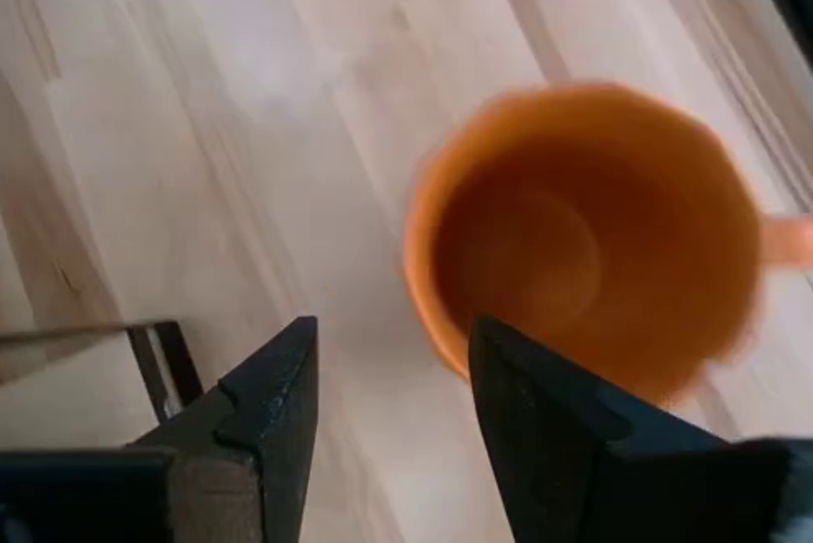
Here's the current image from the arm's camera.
how far forward along the tool axis is the orange mug located at (x=591, y=235) relative to the finger tips
Report lengths in centimeters. Use a full sentence. -> The forward distance from the fingertips along the tool axis to the orange mug located at (x=591, y=235) is 10.7 centimetres.
Test item: indicate whether the orange mug located at (x=591, y=235) is located left or right of the gripper. Use a full sentence. -> Relative to the end effector, the orange mug located at (x=591, y=235) falls on the right.
